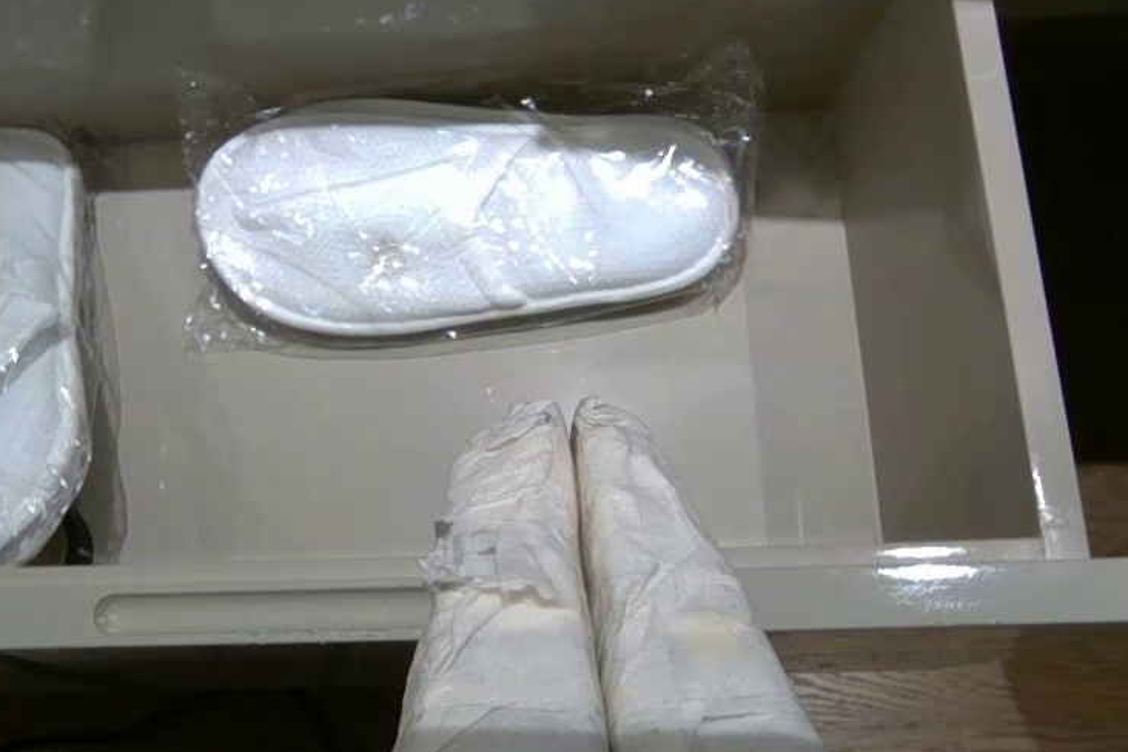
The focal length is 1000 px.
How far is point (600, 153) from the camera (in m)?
0.506
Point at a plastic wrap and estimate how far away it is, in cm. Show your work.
Location: (419, 221)
Endpoints: (196, 217), (751, 186)
Apparent size = √((751 - 196)² + (217 - 186)²) = 556 px
Actual size ≈ 28.8 cm
Distance from the camera = focal length × actual size / apparent size = 1000 × 28.8 / 556 = 51.8 cm
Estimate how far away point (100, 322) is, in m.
0.544
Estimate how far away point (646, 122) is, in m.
0.505
